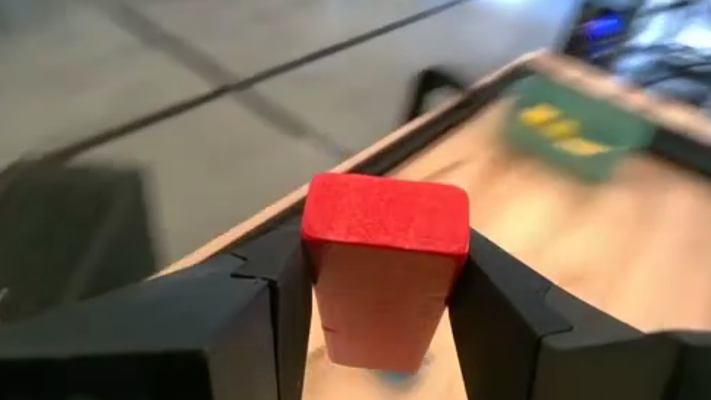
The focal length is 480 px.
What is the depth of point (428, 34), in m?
3.12
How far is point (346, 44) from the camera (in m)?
2.89
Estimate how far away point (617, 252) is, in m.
0.48
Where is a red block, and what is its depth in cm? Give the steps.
Location: (384, 224)
Opposite edges: (315, 266), (453, 281)
Size in the image = sqrt((453 - 315)^2 + (281 - 266)^2) = 139 px
True size: about 2.8 cm
Distance from the camera = focal length * true size / size in the image = 480 * 2.8 / 139 = 9.7 cm
